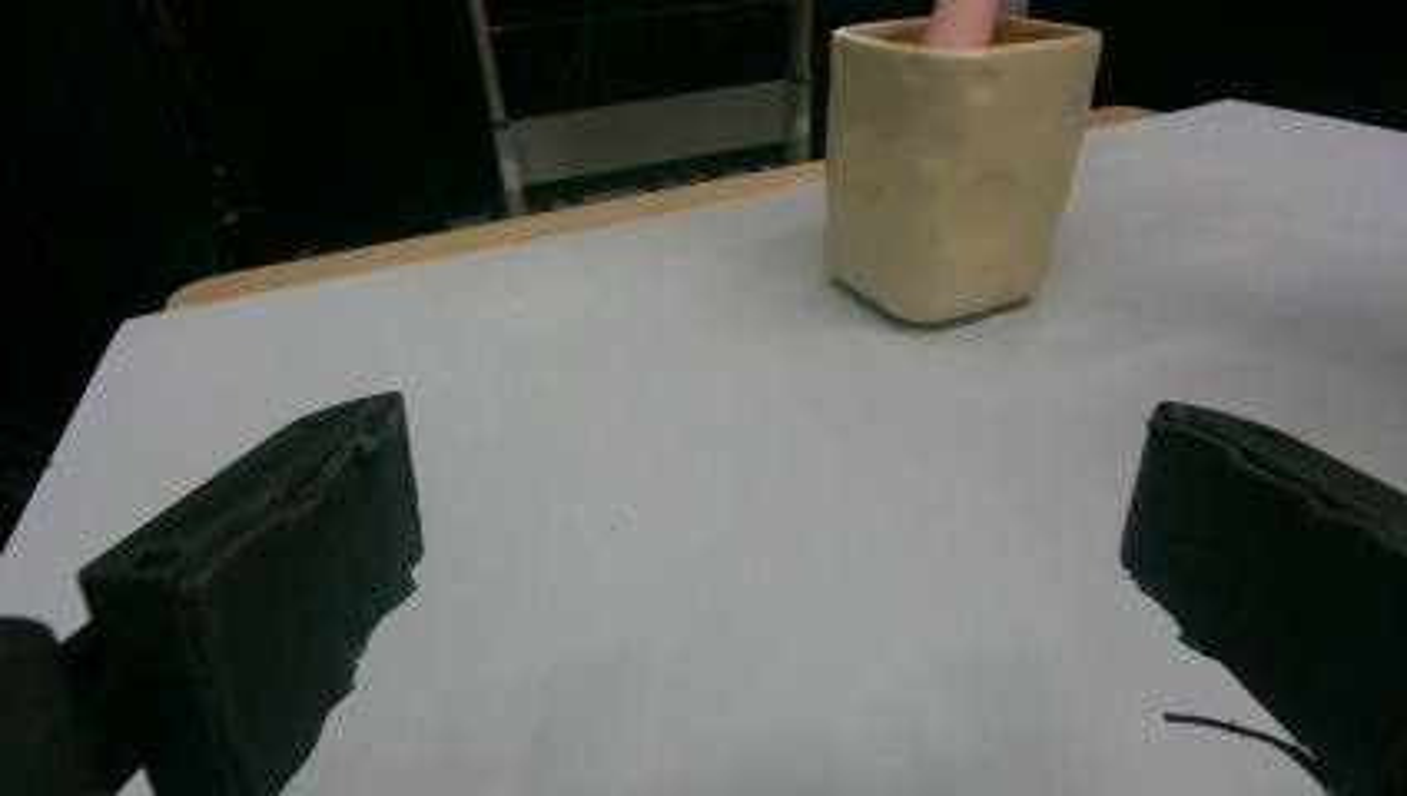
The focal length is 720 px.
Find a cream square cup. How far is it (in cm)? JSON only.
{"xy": [954, 124], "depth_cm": 25.8}
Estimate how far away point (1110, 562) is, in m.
0.20
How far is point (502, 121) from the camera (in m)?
1.59
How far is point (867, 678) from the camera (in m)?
0.18
